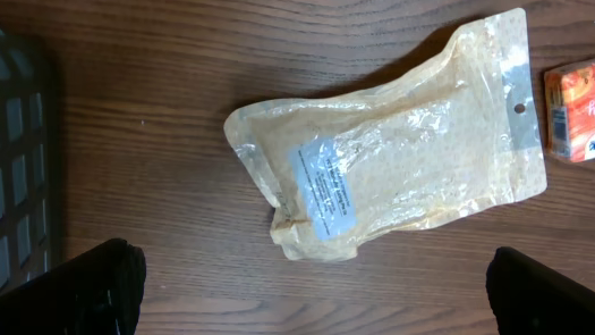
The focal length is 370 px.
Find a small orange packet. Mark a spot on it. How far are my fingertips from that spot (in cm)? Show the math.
Where the fingertips would meet: pixel (308, 261), depth ≈ 9.5 cm
Small orange packet: pixel (586, 85), depth ≈ 28.1 cm
Forward = object depth − fingertip depth = 28.1 − 9.5 = 18.6 cm
Right of the fingertips ≈ 21.3 cm
Down from the fingertips ≈ -6.9 cm
Total distance = √(forward² + right² + down²) = √(18.6² + 21.3² + (-6.9)²) = 29.1 cm
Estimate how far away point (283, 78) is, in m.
0.278
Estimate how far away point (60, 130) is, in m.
0.268
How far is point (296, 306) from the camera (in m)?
0.326
